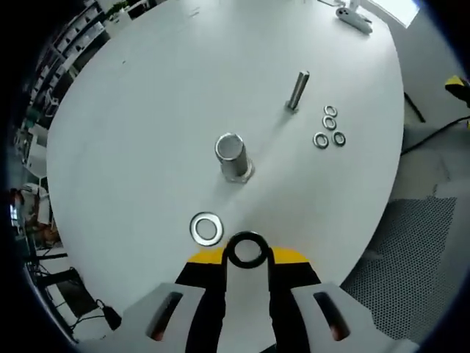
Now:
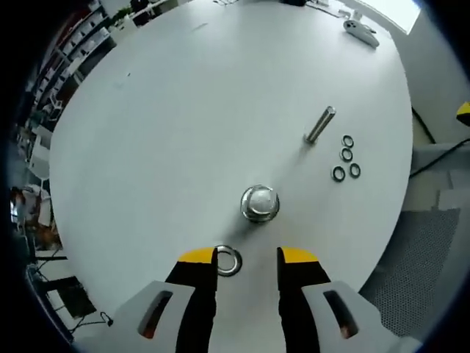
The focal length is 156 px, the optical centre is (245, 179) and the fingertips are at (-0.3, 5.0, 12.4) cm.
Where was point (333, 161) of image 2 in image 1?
[315, 128]
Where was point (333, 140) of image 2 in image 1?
[315, 109]
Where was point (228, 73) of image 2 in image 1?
[217, 55]
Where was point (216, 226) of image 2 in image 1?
[200, 198]
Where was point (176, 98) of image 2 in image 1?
[167, 81]
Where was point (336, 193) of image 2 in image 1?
[319, 160]
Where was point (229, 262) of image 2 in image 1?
[210, 230]
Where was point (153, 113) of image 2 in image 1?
[145, 96]
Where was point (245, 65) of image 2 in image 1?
[234, 47]
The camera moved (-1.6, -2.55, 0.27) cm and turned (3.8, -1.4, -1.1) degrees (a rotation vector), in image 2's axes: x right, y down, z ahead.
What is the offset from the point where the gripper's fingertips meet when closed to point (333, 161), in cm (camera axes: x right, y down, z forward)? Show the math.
In image 1: (315, 128)
Lens distortion: too large to triangulate
Depth: about 16.2 cm
Right of the camera: about 10.3 cm
Down from the camera: about -2.1 cm
From the fingertips = (right, down, depth) - fingertips = (10.3, -2.1, 16.2) - (-0.3, 5.0, 12.4) = (10.6, -7.1, 3.8) cm
Between the fingers? no
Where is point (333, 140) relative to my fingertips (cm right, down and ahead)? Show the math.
In image 1: (315, 109)
Lens distortion: too large to triangulate
Depth: about 16.8 cm
Right of the camera: about 11.0 cm
Down from the camera: about -4.8 cm
From the fingertips = (right, down, depth) - fingertips = (11.0, -4.8, 16.8) - (-0.3, 5.0, 12.4) = (11.3, -9.8, 4.4) cm
Between the fingers? no
